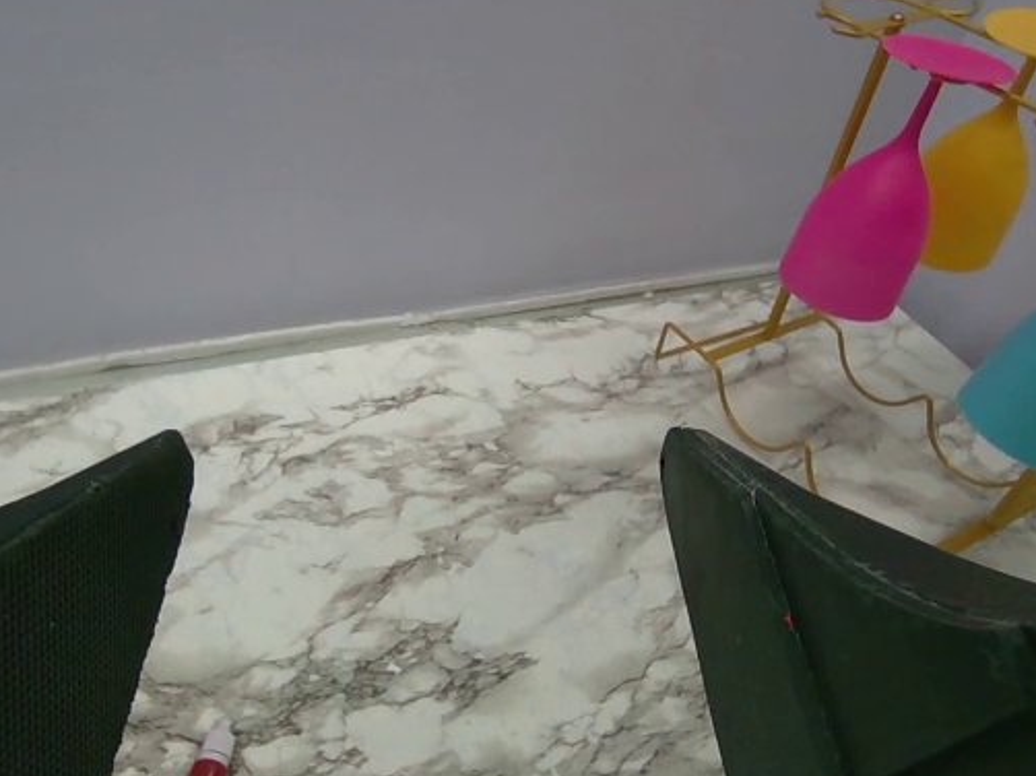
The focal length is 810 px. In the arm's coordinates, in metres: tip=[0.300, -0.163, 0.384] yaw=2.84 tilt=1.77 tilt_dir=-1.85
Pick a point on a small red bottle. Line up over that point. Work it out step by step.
Small red bottle: pixel (207, 774)
Where the gripper would land: below the picture
Error right in the picture ≈ -0.091 m
Error up in the picture ≈ 0.088 m
Picture right, in the arm's axes = (cos(yaw), sin(yaw)) = (cos(2.84), sin(2.84)) = (-0.955, 0.297)
Picture up, in the arm's axes = (-sin(yaw), cos(yaw)) = (-0.297, -0.955)
Move = error right · picture right + error up · picture up = -0.091 · (-0.955, 0.297) + 0.088 · (-0.297, -0.955) = (0.061, -0.111) m
Target = tip + move = (0.300, -0.163) + (0.061, -0.111) = (0.361, -0.274) m
Length of the move = √(0.061² + (-0.111)²) = 0.127 m
Lined up already (within 0.02 m)? 0.127 ≥ 0.02, so no
